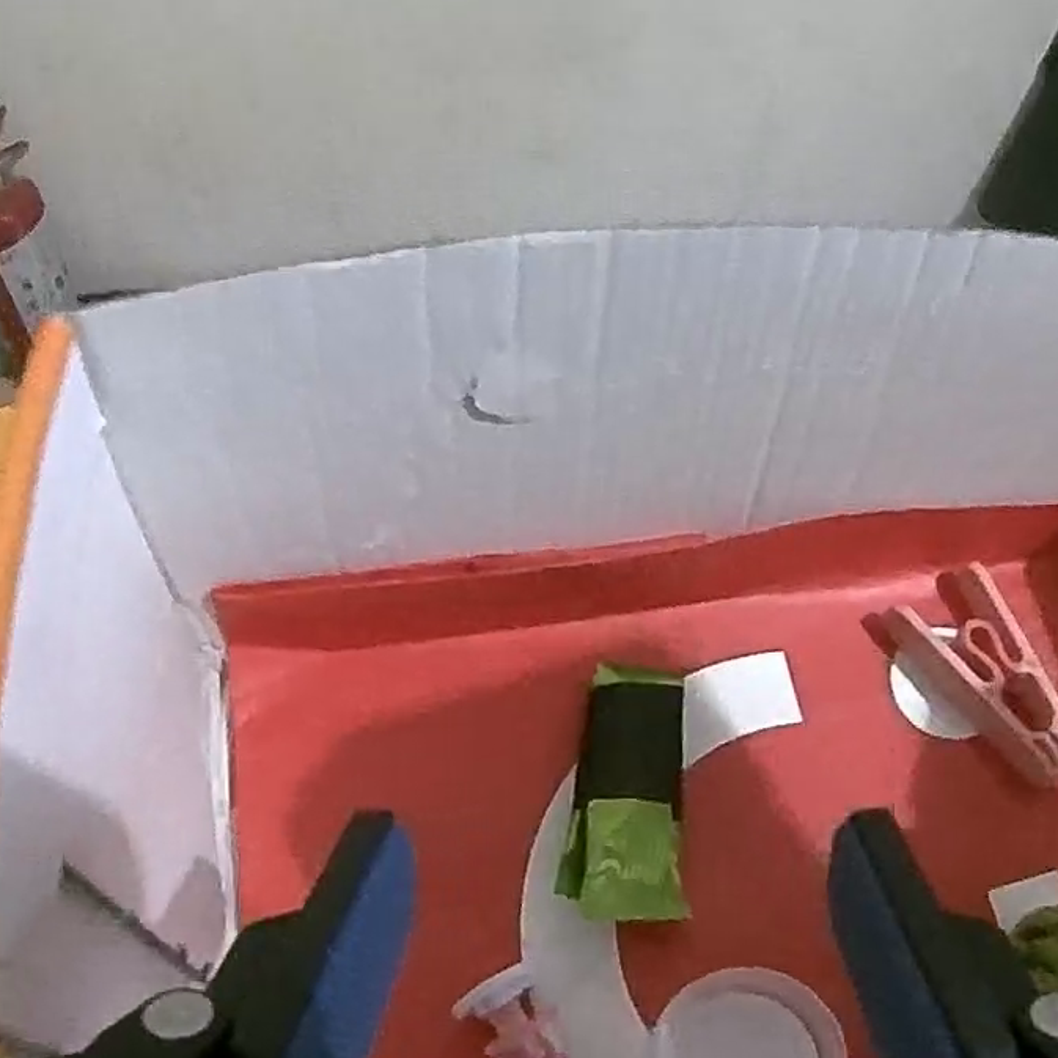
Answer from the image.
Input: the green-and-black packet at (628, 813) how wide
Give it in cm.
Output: about 2.3 cm
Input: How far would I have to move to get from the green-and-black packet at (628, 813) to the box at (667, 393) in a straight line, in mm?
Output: about 86 mm
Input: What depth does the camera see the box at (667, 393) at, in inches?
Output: about 7.5 in
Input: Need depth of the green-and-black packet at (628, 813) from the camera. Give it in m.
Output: about 0.197 m
